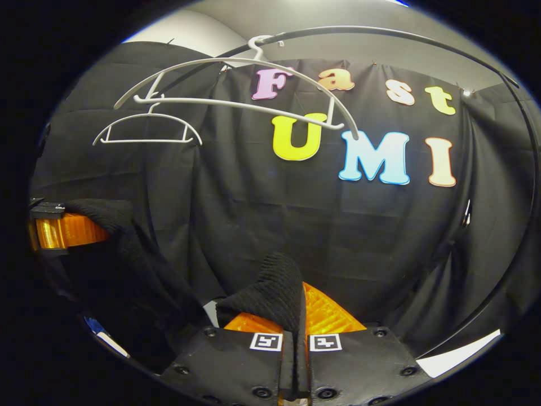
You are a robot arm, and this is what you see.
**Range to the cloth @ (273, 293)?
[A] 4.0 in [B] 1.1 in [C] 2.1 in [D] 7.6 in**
A

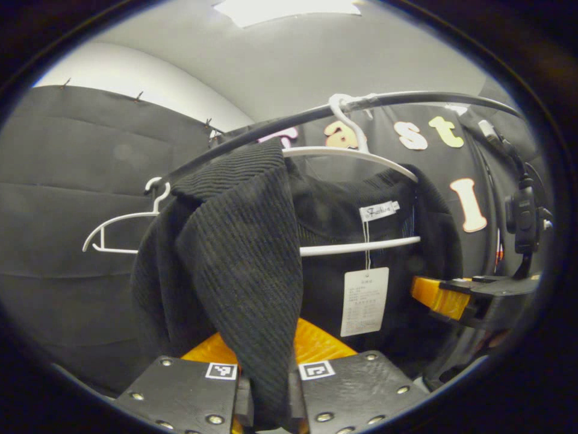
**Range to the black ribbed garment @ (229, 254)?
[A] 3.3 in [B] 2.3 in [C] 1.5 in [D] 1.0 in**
A

